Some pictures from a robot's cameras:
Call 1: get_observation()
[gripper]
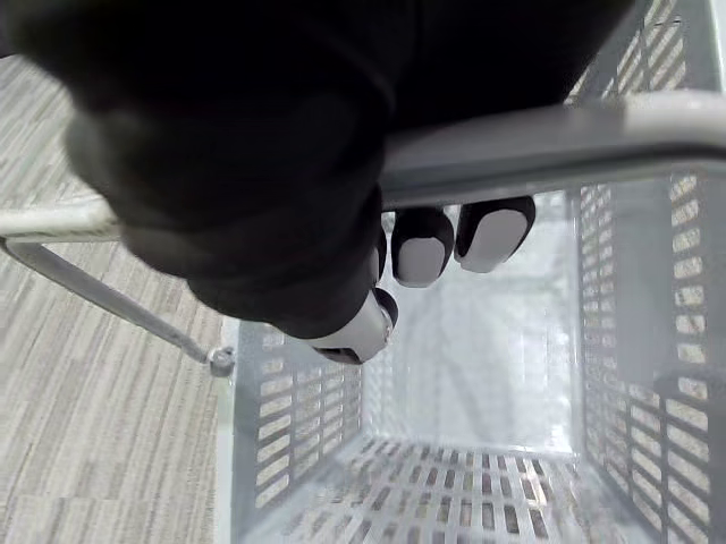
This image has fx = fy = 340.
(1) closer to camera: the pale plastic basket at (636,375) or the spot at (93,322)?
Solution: Of the pale plastic basket at (636,375) and the spot at (93,322), the shallower in depth is the pale plastic basket at (636,375).
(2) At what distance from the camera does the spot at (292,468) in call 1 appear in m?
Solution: The camera sees the spot at (292,468) in call 1 at a depth of 0.258 meters.
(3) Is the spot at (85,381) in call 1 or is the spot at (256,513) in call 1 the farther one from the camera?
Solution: Between the spot at (256,513) in call 1 and the spot at (85,381) in call 1, the one that lies farther from the camera is the spot at (85,381) in call 1.
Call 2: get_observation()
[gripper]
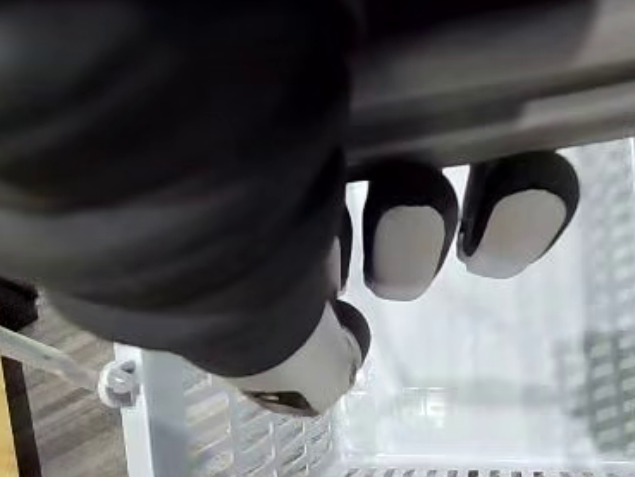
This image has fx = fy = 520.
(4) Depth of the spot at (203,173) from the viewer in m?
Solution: From the viewpoint of this photo, the spot at (203,173) is 0.053 meters away.
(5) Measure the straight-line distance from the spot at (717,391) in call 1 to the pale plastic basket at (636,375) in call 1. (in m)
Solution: Measured point to point, the spot at (717,391) in call 1 and the pale plastic basket at (636,375) in call 1 are 0.070 meters apart.
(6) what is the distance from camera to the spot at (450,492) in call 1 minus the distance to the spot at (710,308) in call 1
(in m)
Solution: The camera's distance to the spot at (450,492) in call 1 is greater than its distance to the spot at (710,308) in call 1 by 0.105 meters.
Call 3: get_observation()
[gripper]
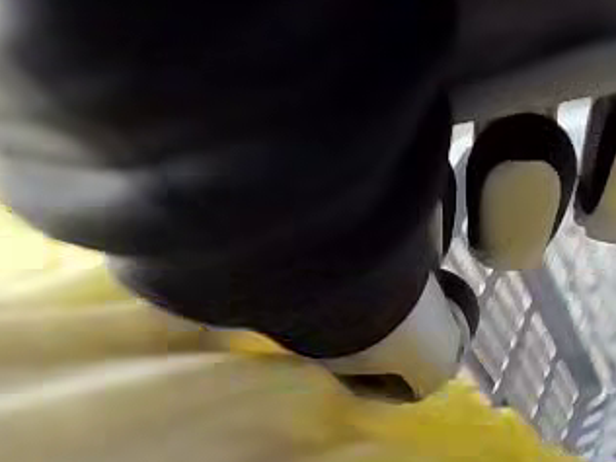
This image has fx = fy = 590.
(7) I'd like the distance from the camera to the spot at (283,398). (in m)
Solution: Seen from the camera, the spot at (283,398) lies at a depth of 0.139 meters.
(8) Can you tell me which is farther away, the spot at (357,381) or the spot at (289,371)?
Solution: When the spot at (357,381) and the spot at (289,371) are compared by camera distance, the farther is the spot at (289,371).
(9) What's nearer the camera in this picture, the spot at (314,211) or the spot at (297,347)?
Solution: Of the spot at (314,211) and the spot at (297,347), the shallower in depth is the spot at (314,211).
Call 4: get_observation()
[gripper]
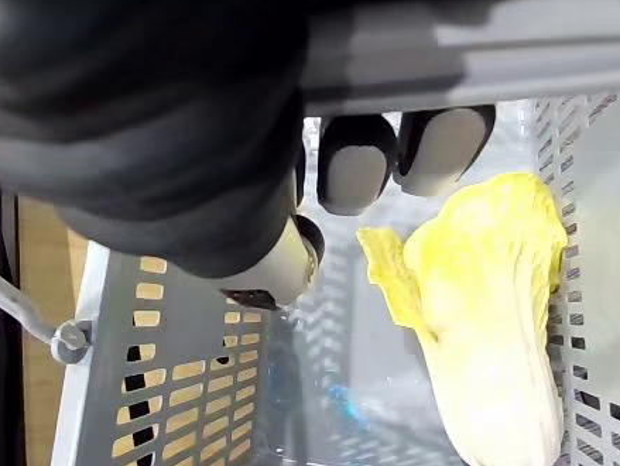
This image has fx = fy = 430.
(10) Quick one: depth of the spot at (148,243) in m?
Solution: Looking through the camera, the spot at (148,243) is about 0.067 meters away.
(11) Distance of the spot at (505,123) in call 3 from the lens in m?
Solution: From the lens, the spot at (505,123) in call 3 is about 0.099 meters away.
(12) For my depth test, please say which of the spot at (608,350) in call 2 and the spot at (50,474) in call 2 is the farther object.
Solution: Between the spot at (608,350) in call 2 and the spot at (50,474) in call 2, the more distant from the lens is the spot at (50,474) in call 2.
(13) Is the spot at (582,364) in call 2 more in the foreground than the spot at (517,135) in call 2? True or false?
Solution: False.
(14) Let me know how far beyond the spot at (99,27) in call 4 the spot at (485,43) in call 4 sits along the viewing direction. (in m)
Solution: The camera's distance to the spot at (485,43) in call 4 is greater than its distance to the spot at (99,27) in call 4 by 0.030 meters.
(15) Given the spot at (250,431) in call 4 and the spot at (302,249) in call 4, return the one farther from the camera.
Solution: Comparing the spot at (302,249) in call 4 and the spot at (250,431) in call 4, the more distant object is the spot at (250,431) in call 4.
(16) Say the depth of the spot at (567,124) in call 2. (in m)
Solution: Looking through the camera, the spot at (567,124) in call 2 is about 0.084 meters away.
